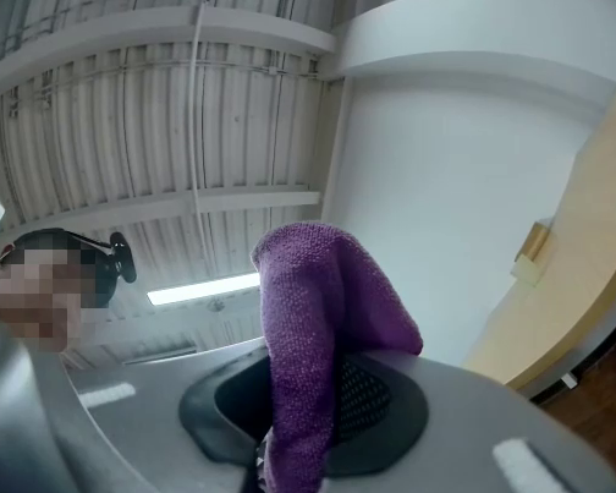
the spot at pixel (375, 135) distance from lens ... 134 centimetres
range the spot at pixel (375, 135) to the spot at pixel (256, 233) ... 166 centimetres
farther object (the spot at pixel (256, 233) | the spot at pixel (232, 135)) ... the spot at pixel (256, 233)
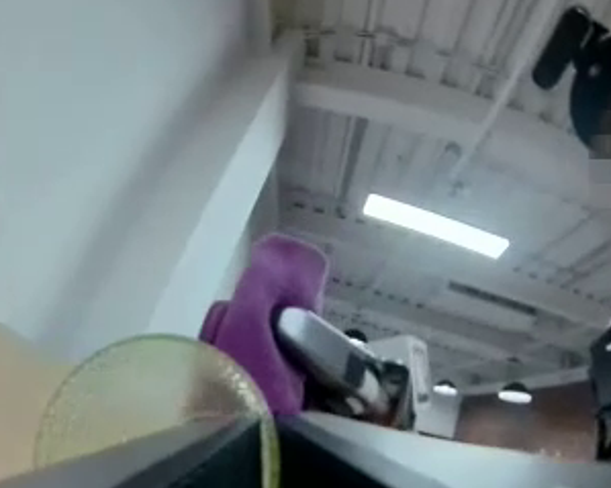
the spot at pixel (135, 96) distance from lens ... 85 centimetres
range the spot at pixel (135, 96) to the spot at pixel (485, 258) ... 331 centimetres
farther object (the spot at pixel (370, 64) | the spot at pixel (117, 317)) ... the spot at pixel (370, 64)
